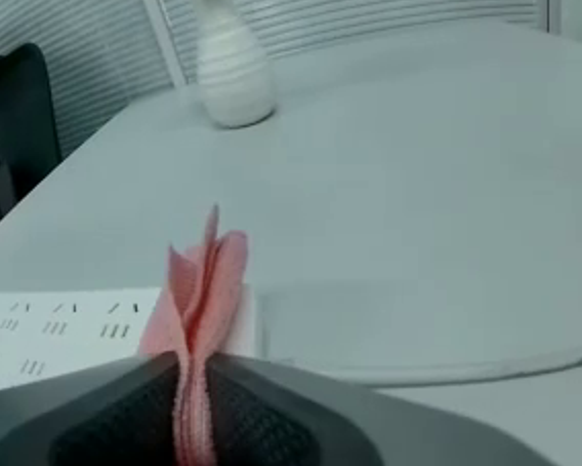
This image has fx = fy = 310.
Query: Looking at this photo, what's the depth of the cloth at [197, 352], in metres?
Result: Close to 0.101 m.
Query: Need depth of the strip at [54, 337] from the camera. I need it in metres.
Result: It's roughly 0.131 m from the lens.
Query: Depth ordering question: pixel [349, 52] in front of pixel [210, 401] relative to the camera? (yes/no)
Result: no
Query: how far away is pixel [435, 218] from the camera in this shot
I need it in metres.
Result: Roughly 0.209 m from the viewpoint.
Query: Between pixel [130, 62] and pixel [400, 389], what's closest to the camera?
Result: It's pixel [400, 389].
